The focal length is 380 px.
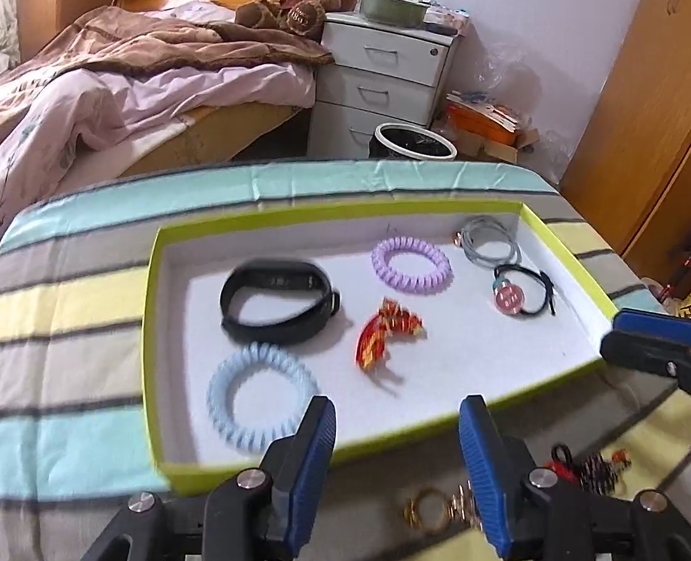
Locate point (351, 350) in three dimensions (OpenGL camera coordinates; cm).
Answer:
(0.3, -3.8, -20.4)

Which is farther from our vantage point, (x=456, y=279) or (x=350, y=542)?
(x=456, y=279)

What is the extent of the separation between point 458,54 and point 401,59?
1.466 ft

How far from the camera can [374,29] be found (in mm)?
955

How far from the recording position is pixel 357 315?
22.2 centimetres

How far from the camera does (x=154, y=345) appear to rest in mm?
167

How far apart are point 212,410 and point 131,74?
0.81 m

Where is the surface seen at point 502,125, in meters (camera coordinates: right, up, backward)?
(0.559, 0.584, -1.231)

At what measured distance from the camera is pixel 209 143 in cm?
81.8

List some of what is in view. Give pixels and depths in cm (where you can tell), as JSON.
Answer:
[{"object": "gold ring charm", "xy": [433, 512]}, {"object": "striped cloth", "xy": [65, 321]}, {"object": "tray", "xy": [149, 308], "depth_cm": 17.4}]

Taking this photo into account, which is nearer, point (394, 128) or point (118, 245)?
point (118, 245)

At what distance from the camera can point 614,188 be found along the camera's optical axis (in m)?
0.90

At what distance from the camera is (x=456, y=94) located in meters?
1.33

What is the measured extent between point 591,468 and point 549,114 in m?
1.59

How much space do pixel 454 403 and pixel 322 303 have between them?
8.8cm

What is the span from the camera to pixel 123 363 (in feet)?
0.59

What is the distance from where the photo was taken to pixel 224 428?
16.1 centimetres

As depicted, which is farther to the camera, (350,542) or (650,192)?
(650,192)
